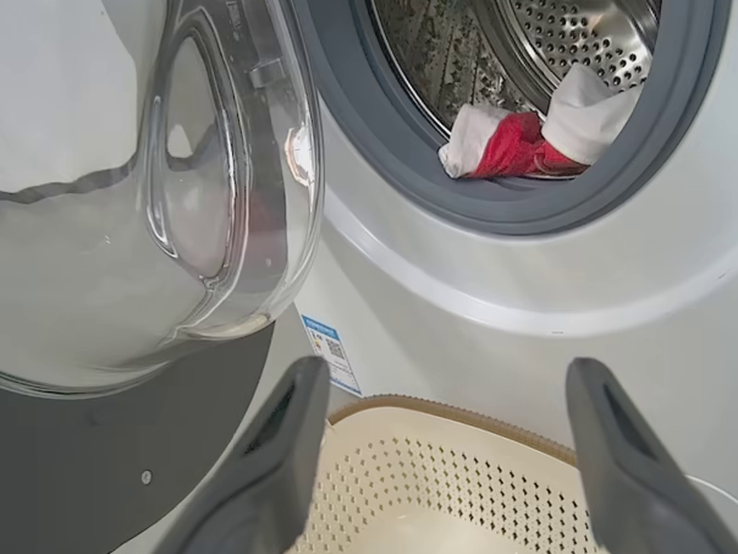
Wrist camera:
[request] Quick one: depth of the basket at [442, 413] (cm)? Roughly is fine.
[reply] 54 cm
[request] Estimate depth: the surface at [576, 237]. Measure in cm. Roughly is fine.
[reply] 41 cm
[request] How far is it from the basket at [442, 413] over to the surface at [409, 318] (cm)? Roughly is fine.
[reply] 10 cm
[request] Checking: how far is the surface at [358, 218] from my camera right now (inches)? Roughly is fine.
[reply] 22 in
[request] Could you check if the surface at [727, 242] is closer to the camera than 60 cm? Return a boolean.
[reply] true
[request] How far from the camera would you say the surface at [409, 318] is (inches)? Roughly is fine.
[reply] 23 in
